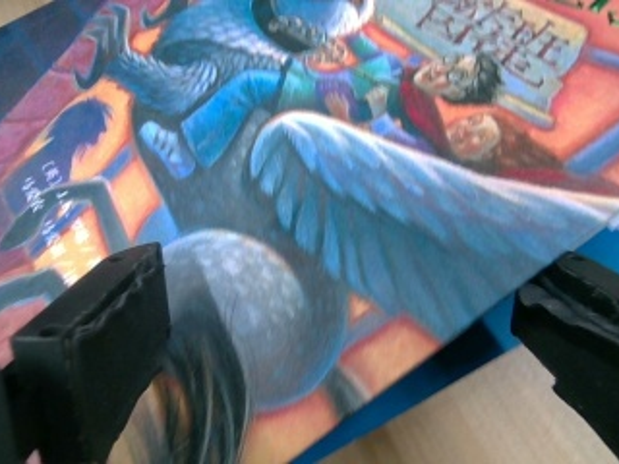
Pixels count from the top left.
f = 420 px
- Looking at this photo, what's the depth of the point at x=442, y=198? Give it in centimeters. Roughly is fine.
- 10 centimetres
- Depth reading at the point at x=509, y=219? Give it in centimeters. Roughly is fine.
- 9 centimetres
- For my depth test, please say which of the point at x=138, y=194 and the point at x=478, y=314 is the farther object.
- the point at x=138, y=194
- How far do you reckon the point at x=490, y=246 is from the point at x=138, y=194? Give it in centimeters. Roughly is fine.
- 9 centimetres
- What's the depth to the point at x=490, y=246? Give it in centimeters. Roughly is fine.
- 9 centimetres
